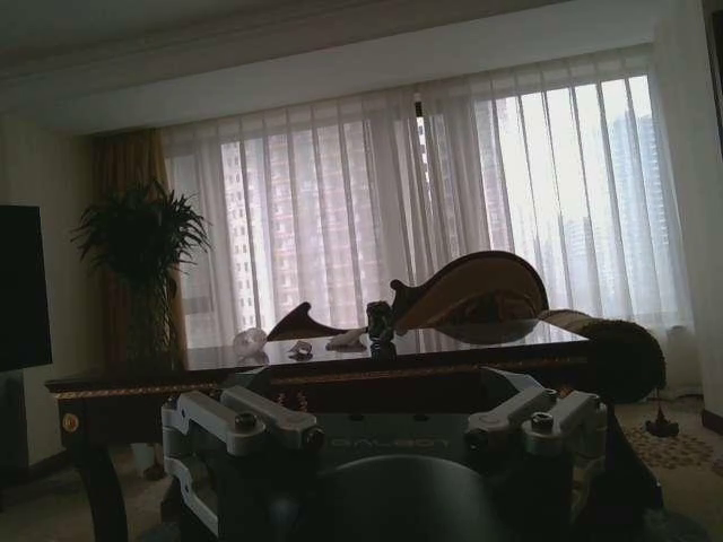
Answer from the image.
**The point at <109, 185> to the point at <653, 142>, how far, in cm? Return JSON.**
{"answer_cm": 386}

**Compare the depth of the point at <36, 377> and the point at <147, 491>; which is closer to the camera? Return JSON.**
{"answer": "point at <147, 491>"}

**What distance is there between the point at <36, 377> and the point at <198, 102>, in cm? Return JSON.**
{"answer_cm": 202}

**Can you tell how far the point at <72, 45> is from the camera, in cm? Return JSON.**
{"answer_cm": 248}

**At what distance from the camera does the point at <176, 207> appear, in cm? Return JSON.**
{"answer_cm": 279}

